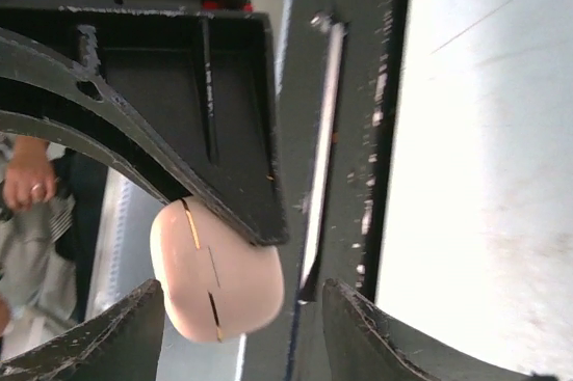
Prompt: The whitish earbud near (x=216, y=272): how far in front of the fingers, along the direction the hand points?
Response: The axial distance from the jaws to the whitish earbud near (x=216, y=272) is 0.5 cm.

